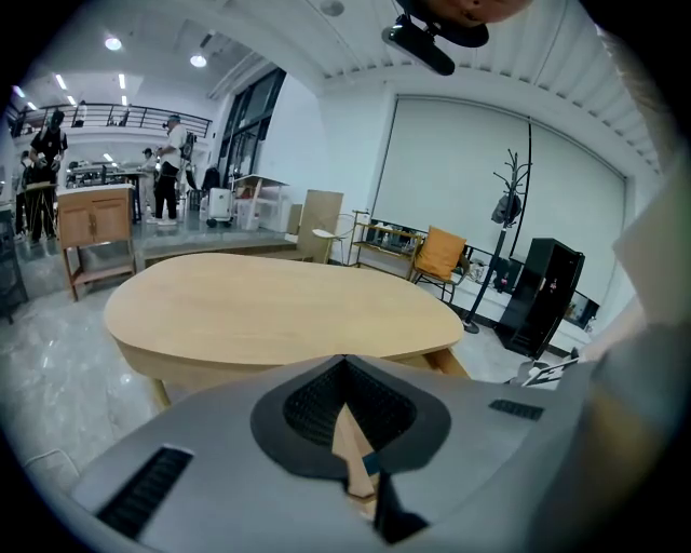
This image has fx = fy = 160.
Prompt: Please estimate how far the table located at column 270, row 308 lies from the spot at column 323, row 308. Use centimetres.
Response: It's about 11.6 cm.

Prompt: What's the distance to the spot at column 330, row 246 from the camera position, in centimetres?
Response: Looks like 227.1 cm.

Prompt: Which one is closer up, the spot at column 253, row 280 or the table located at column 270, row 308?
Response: The table located at column 270, row 308, it seems.

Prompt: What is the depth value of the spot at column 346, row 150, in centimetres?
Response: It's about 187.6 cm away.

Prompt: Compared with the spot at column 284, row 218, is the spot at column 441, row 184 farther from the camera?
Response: No.

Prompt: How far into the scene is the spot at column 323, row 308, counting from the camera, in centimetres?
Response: The spot at column 323, row 308 sits about 36.7 cm away.

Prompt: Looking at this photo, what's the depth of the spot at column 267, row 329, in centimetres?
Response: About 25.9 cm.

